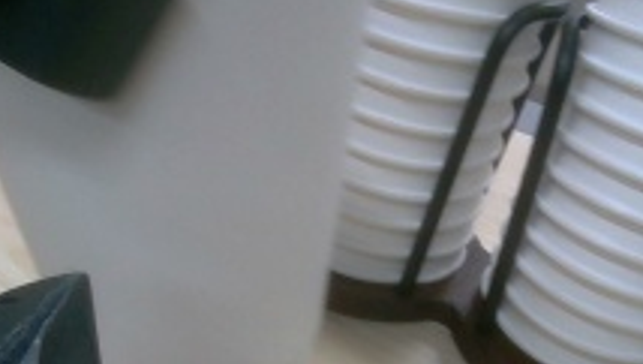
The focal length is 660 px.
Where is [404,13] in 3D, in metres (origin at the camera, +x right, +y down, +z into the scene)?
(0.028, -0.056, 0.225)

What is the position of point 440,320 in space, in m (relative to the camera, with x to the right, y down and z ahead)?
(0.051, 0.059, 0.273)

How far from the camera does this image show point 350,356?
9.78 inches

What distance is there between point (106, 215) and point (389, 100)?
0.143 metres

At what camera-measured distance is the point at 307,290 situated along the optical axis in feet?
0.453

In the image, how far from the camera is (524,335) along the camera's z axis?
0.778 ft

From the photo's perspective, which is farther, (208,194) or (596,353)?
(596,353)

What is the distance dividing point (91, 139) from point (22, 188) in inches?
0.84

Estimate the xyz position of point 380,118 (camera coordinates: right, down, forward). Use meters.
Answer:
(0.022, -0.022, 0.240)

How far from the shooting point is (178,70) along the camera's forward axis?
0.330ft

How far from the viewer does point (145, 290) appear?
122 millimetres

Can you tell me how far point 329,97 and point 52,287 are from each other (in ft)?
0.182

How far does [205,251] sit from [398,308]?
162 millimetres

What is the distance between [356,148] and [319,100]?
0.135 meters

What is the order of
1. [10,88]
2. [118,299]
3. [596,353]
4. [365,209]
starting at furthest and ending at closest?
[365,209] > [596,353] > [118,299] > [10,88]

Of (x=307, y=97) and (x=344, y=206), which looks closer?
(x=307, y=97)

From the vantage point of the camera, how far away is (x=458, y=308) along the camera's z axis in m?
0.267

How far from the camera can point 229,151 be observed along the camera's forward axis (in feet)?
0.360

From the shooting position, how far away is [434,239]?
0.863 ft

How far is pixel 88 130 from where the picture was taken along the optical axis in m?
0.105

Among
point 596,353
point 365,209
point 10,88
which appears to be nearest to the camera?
point 10,88

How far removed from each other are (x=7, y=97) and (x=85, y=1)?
0.092ft

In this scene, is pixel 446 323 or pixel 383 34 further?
pixel 446 323
